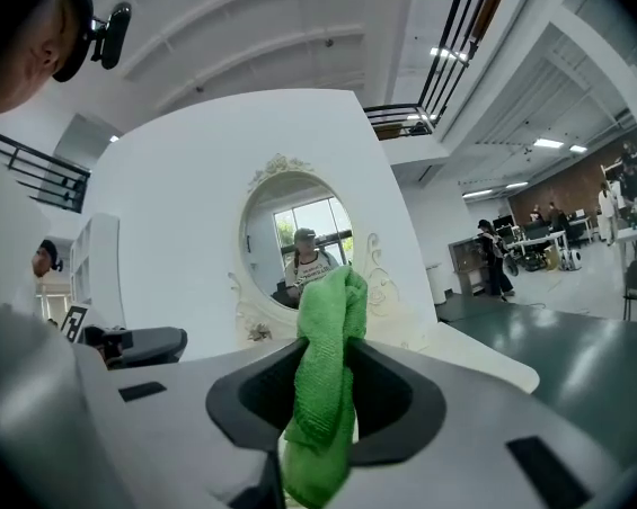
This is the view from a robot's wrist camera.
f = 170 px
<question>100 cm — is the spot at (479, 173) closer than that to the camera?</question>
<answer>No.</answer>
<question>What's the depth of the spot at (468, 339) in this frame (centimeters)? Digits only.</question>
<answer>36.7</answer>
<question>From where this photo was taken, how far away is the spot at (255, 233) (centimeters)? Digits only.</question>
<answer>71.0</answer>
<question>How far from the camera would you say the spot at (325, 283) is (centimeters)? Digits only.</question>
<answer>10.7</answer>
